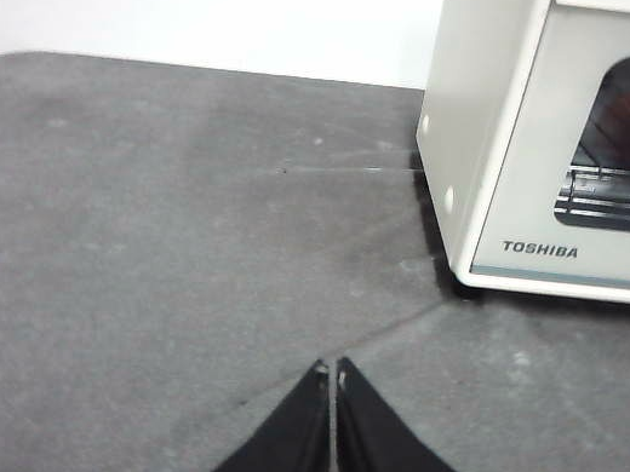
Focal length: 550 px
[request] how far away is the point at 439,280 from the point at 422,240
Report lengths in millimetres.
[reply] 47 mm
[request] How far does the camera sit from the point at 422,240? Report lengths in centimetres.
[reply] 39.1 cm
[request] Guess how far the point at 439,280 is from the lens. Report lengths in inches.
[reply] 13.9 in
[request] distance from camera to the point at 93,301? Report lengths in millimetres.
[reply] 306 mm
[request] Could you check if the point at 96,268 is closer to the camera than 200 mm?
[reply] no
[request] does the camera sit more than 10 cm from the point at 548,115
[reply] yes
